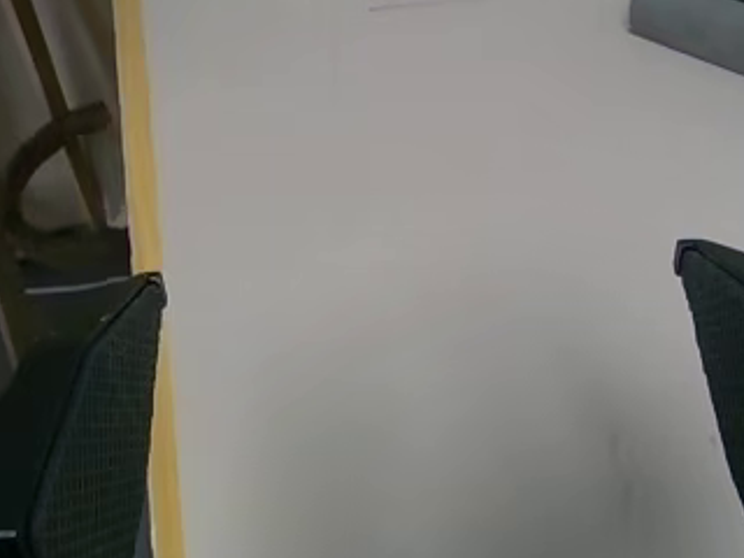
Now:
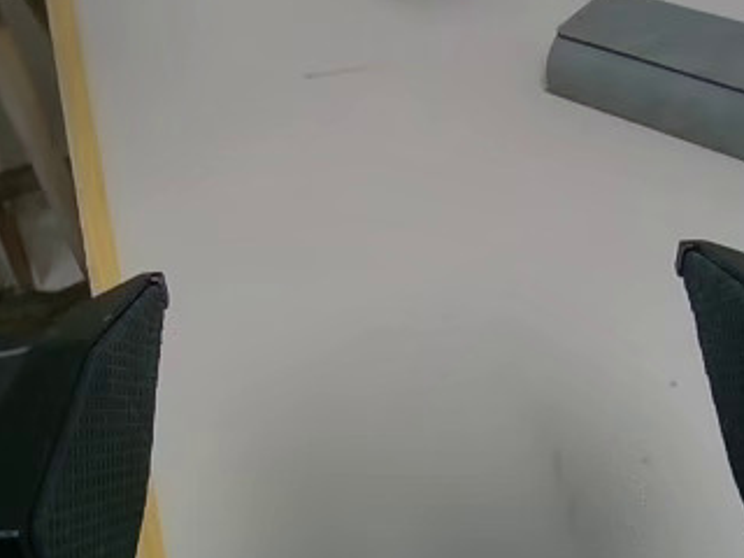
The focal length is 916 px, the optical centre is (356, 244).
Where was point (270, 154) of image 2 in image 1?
[326, 92]
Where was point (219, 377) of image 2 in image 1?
[254, 327]
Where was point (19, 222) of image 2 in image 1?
[93, 157]
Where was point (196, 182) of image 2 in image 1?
[246, 119]
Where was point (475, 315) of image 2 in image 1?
[534, 273]
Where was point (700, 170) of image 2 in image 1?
out of view
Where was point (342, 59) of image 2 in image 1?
out of view
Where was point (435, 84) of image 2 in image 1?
[508, 22]
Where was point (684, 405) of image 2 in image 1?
out of view
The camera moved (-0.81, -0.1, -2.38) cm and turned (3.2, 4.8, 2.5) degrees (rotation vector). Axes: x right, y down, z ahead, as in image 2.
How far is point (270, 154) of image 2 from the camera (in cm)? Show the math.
Same point in image 1: (326, 92)
Lens distortion: small
With the camera's turn undone = (326, 92) rotated by (-3.2, -4.8, -2.5) degrees = (244, 146)
Shift in x = 244 - 270 = -26 px
Pixels from centre = 244 - 356 = -112 px
Depth = (focal length * move right - pixels from centre * move ahead) / shift = (916 * (-0.81) - (-112) * (-2.38)) / (-26) = (-741.96 - 266.56) / (-26) = -1008.52 / (-26) = 38.8 cm
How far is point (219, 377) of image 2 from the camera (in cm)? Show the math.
Same point in image 1: (254, 327)
Lens distortion: small
With the camera's turn undone = (254, 327) rotated by (-3.2, -4.8, -2.5) degrees = (179, 386)
Shift in x = 179 - 219 = -40 px
Pixels from centre = 179 - 356 = -177 px
Depth = (focal length * move right - pixels from centre * move ahead) / shift = (916 * (-0.81) - (-177) * (-2.38)) / (-40) = (-741.96 - 421.26) / (-40) = -1163.22 / (-40) = 29.1 cm
